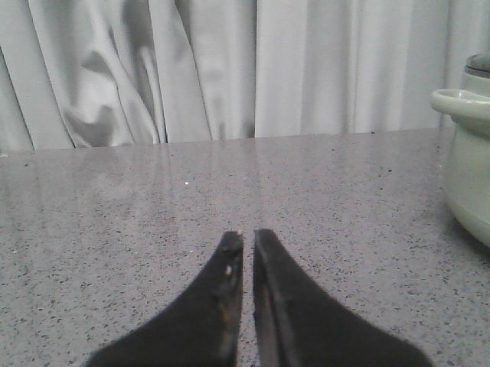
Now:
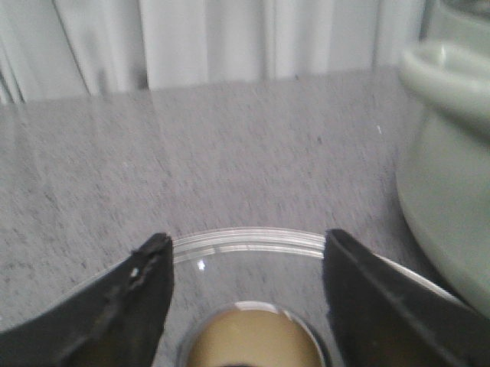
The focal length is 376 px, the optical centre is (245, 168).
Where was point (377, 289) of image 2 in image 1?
on the gripper
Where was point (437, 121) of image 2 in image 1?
[459, 131]
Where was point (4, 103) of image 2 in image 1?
[154, 143]
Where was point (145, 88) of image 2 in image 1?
[252, 137]
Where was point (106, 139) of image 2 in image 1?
[229, 165]
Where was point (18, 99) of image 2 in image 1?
[164, 141]
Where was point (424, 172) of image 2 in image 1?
[455, 165]
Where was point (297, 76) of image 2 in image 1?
[373, 132]
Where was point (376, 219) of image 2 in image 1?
[430, 215]
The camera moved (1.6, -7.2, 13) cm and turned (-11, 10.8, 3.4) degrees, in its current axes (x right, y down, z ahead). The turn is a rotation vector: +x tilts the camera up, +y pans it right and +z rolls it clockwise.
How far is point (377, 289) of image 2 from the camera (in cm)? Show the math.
In image 1: it moves with the camera, so can't triangulate
Depth ≈ 7.8 cm
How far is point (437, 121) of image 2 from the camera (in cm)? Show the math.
In image 1: (459, 131)
Lens distortion: small
Without the rotation = (459, 131) rotated by (11, -10.8, -3.4) degrees = (375, 52)
Disparity in y = 52 - 121 = -69 px
Pixels from centre = 52 - 168 = -116 px
Depth = (focal length · move down - pixels from centre · move ahead) / disparity = (376 · (-7.2) - (-116) · 13) / (-69) = (-2707.2 - (-1508)) / (-69) = -1199.2 / (-69) = 17.4 cm
